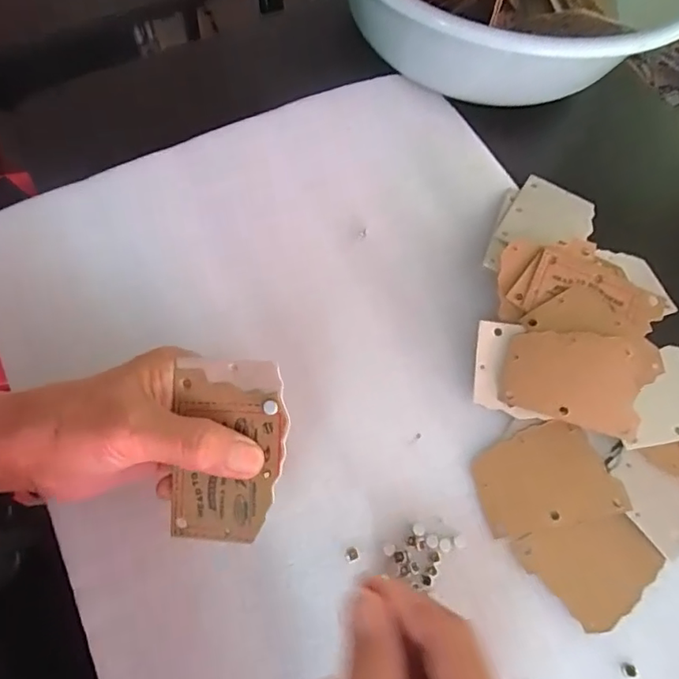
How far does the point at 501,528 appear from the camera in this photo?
1.022 feet

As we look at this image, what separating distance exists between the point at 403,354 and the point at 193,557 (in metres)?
0.172

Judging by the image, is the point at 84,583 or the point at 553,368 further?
the point at 553,368

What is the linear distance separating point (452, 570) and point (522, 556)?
1.59 inches

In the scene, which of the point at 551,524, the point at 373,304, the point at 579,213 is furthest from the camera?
the point at 579,213

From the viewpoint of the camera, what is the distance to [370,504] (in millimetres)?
310

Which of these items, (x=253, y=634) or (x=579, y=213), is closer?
(x=253, y=634)

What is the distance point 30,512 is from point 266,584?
0.135 m

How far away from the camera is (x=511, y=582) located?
303mm

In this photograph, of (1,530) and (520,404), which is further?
(520,404)

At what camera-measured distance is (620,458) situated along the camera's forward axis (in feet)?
1.082

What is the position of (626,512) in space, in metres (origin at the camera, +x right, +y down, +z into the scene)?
(0.160, 0.097, 0.320)

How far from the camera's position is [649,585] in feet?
1.024

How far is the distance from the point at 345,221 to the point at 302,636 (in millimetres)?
254

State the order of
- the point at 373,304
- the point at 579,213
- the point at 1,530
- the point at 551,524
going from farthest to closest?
the point at 579,213, the point at 373,304, the point at 551,524, the point at 1,530

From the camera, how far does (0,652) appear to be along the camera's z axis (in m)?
0.266

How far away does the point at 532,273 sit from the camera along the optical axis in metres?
0.345

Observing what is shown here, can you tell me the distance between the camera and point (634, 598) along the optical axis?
0.308 metres

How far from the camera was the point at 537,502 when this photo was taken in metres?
0.317

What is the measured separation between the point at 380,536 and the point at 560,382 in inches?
5.54

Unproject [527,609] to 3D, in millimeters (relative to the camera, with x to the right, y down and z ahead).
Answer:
(98, 142, 299)

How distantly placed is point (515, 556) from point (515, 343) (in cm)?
12.0

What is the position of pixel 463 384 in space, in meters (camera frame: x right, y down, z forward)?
(0.076, 0.028, 0.340)
